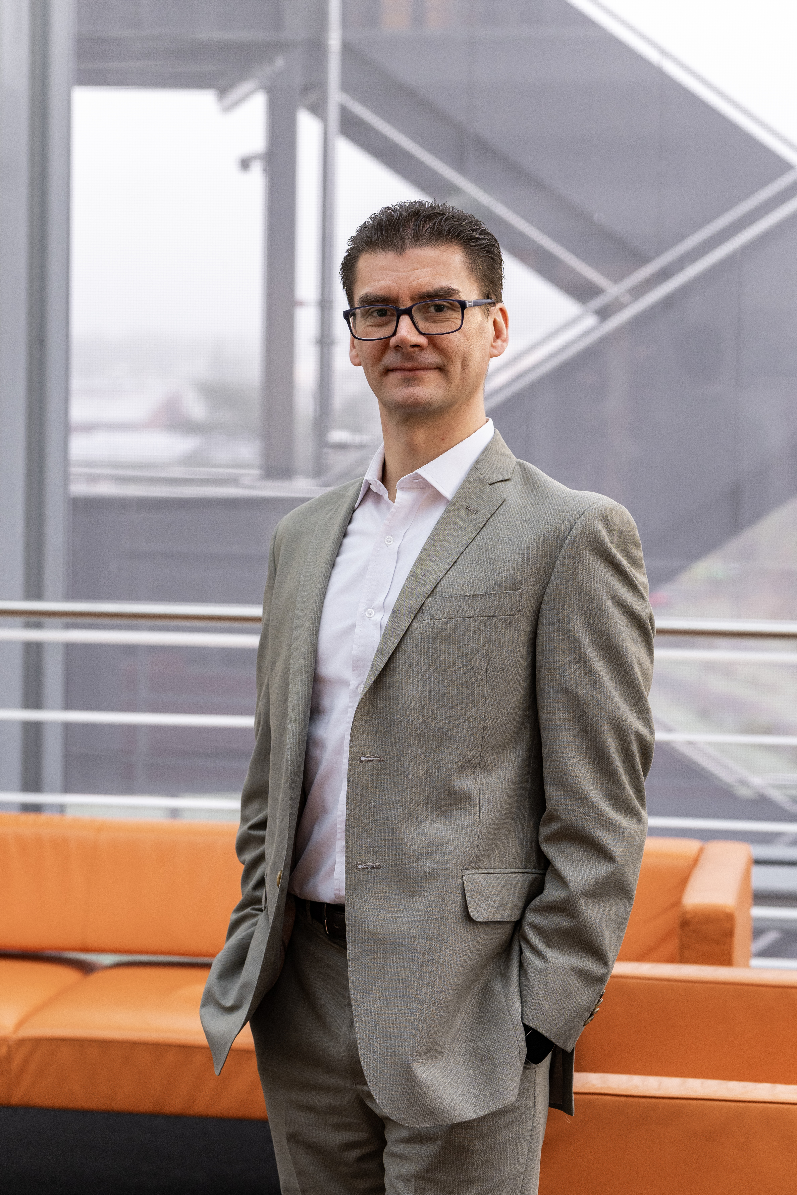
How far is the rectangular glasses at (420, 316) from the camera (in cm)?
306.6
